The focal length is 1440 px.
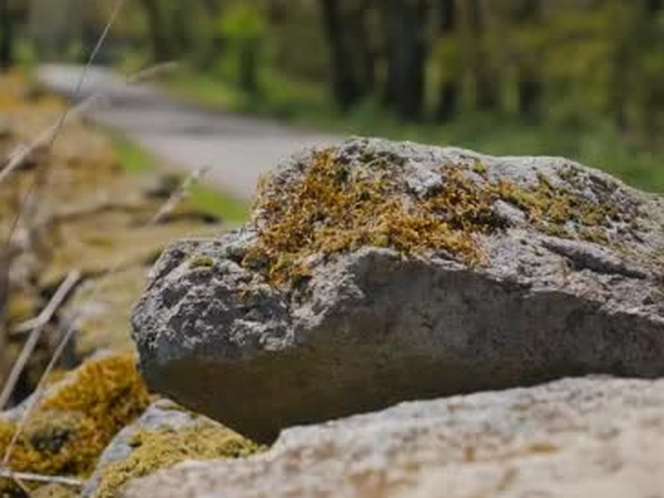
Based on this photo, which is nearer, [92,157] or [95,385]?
[95,385]

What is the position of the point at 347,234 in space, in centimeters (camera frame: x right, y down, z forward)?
(2, -2, 202)

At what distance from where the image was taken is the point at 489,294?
6.49 feet

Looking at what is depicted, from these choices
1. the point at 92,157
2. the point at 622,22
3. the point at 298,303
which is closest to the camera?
the point at 298,303

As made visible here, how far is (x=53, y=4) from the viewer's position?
5006 cm

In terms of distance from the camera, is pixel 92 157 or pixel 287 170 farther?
pixel 92 157

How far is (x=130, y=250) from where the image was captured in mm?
4582

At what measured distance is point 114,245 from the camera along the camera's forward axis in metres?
5.08

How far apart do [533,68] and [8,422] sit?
23.8m

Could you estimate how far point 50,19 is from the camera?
5259cm

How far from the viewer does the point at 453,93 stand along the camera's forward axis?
28.6m

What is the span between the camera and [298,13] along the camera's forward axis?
43.3m

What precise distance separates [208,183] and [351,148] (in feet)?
36.6

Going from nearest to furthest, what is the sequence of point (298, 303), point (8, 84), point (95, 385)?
point (298, 303)
point (95, 385)
point (8, 84)

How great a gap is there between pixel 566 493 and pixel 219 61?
45.8 m

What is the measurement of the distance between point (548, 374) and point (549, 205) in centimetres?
28

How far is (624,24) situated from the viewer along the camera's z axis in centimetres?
2147

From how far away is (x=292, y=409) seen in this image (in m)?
2.13

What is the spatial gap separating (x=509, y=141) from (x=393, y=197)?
19364mm

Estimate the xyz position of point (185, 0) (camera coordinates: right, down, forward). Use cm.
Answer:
(-500, -846, 4902)

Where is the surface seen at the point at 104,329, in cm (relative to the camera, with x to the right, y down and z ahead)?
(-58, 20, 365)

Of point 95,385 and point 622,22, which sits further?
point 622,22

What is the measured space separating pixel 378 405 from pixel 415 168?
0.35 m
